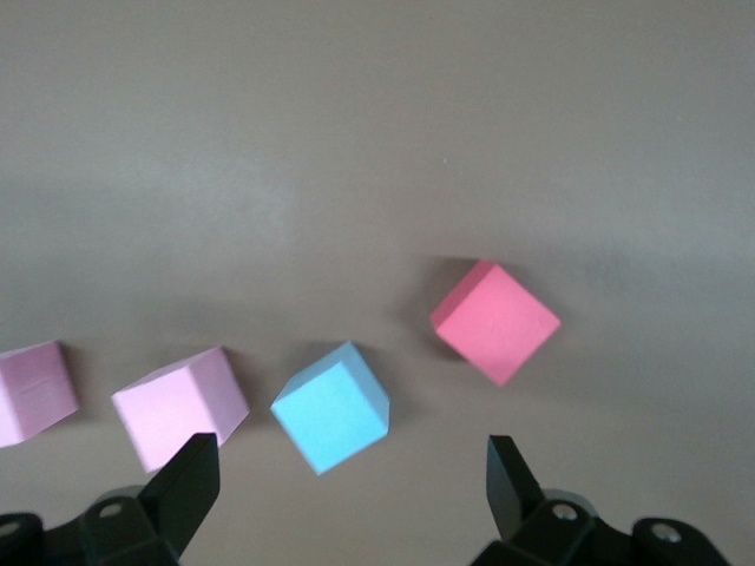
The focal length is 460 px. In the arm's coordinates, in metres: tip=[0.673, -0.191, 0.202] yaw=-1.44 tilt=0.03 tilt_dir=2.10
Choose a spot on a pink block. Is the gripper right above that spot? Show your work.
Pink block: pixel (488, 318)
Going straight down, the gripper lands at: (376, 339)
Gap right in the picture ≈ 0.077 m
Gap up in the picture ≈ 0.026 m
Picture right, in the arm's axes = (cos(yaw), sin(yaw)) = (cos(-1.44), sin(-1.44)) = (0.130, -0.991)
Picture up, in the arm's axes = (-sin(yaw), cos(yaw)) = (0.991, 0.130)
Move = gap right * picture right + gap up * picture up = 0.077 * (0.130, -0.991) + 0.026 * (0.991, 0.130) = (0.036, -0.073) m
Goal = tip + move = (0.673, -0.191) + (0.036, -0.073) = (0.709, -0.264) m
Length of the move = sqrt(0.036^2 + (-0.073)^2) = 0.081 m
Lined up (within 0.02 m)? 0.081 >= 0.02, so no
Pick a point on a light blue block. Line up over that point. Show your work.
Light blue block: pixel (332, 407)
Going straight down, the gripper lands at: (376, 339)
Gap right in the picture ≈ -0.030 m
Gap up in the picture ≈ -0.033 m
Picture right, in the arm's axes = (cos(yaw), sin(yaw)) = (cos(-1.44), sin(-1.44)) = (0.130, -0.991)
Picture up, in the arm's axes = (-sin(yaw), cos(yaw)) = (0.991, 0.130)
Move = gap right * picture right + gap up * picture up = -0.030 * (0.130, -0.991) + (-0.033) * (0.991, 0.130) = (-0.037, 0.025) m
Goal = tip + move = (0.673, -0.191) + (-0.037, 0.025) = (0.636, -0.166) m
Length of the move = sqrt((-0.037)^2 + 0.025^2) = 0.045 m
Lined up before the move (within 0.02 m)? 0.045 >= 0.02, so no
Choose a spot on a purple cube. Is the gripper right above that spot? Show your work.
Purple cube: pixel (38, 397)
Going straight down, the gripper lands at: (376, 339)
Gap right in the picture ≈ -0.262 m
Gap up in the picture ≈ -0.036 m
Picture right, in the arm's axes = (cos(yaw), sin(yaw)) = (cos(-1.44), sin(-1.44)) = (0.130, -0.991)
Picture up, in the arm's axes = (-sin(yaw), cos(yaw)) = (0.991, 0.130)
Move = gap right * picture right + gap up * picture up = -0.262 * (0.130, -0.991) + (-0.036) * (0.991, 0.130) = (-0.070, 0.255) m
Goal = tip + move = (0.673, -0.191) + (-0.070, 0.255) = (0.603, 0.064) m
Length of the move = sqrt((-0.070)^2 + 0.255^2) = 0.264 m
Lined up (within 0.02 m)? 0.264 >= 0.02, so no
